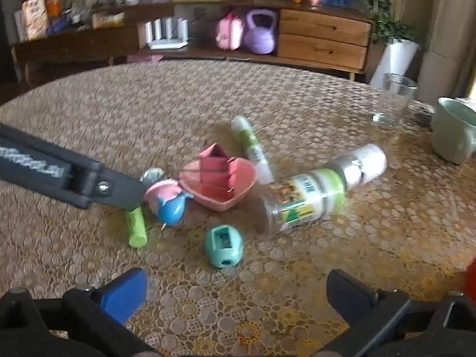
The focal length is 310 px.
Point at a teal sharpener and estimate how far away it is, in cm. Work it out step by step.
Position in the image: (224, 243)
Opposite edges: (220, 225), (227, 267)
Size in the image = √((227 − 220)² + (267 − 225)²) = 43 px
Physical size ≈ 3.6 cm
Depth = focal length × physical size / size in the image = 310 × 3.6 / 43 = 26.0 cm
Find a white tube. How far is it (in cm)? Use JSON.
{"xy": [250, 144], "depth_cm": 34.9}
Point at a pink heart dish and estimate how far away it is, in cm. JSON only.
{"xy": [220, 179], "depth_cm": 28.0}
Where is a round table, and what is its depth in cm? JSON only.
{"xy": [89, 118], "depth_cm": 43.0}
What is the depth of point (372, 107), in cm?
48.3
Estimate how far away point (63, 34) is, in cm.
160.8
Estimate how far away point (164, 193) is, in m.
0.27
